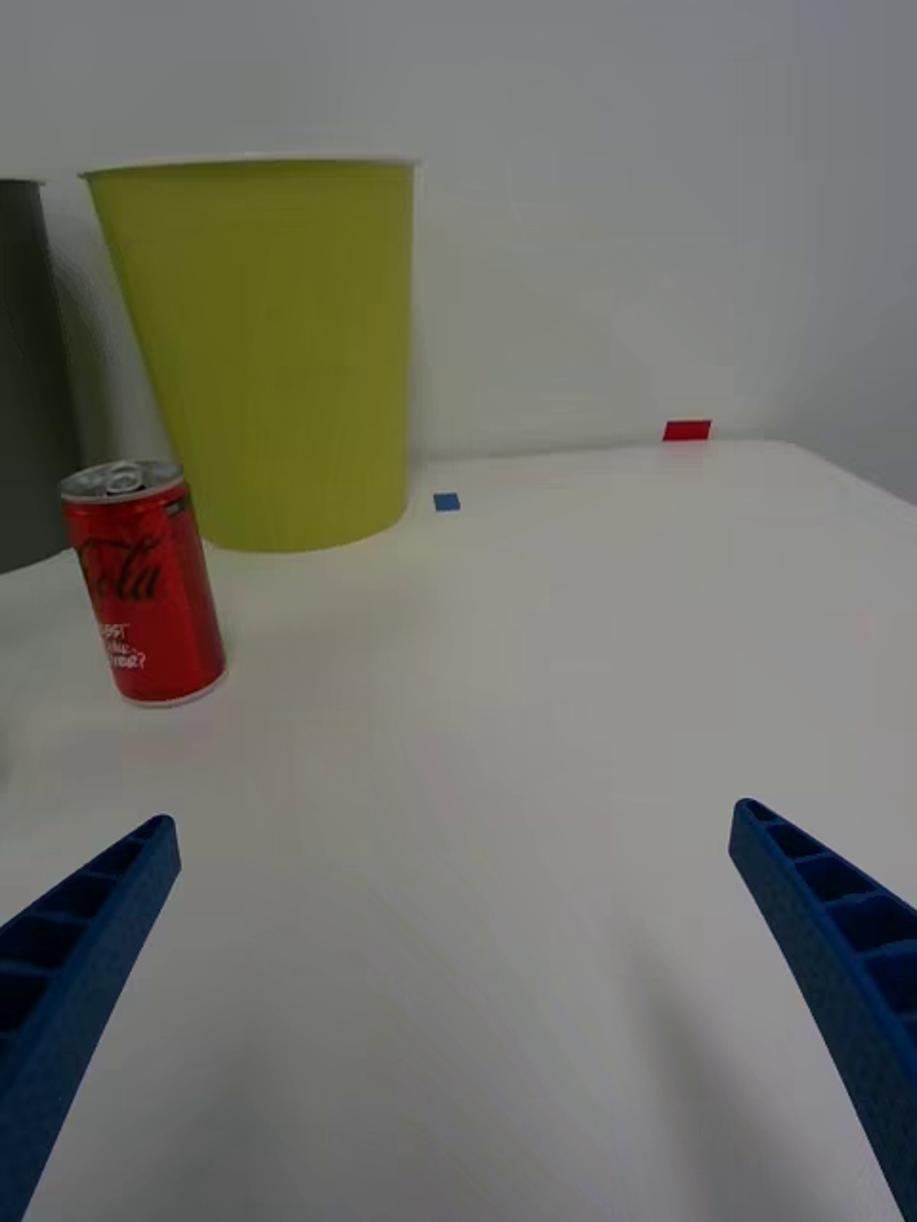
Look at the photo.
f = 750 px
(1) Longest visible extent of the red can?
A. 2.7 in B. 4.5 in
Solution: B
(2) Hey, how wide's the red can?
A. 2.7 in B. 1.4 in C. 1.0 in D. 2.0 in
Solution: D
